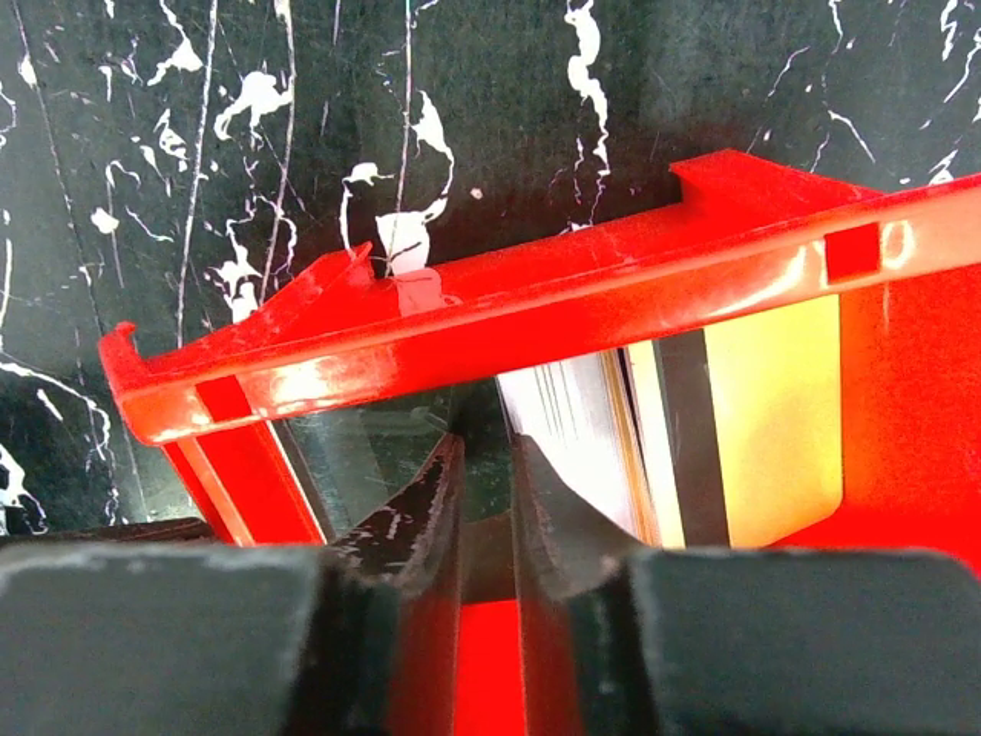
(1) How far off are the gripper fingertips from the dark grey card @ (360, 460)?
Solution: Distance is 5.3 cm.
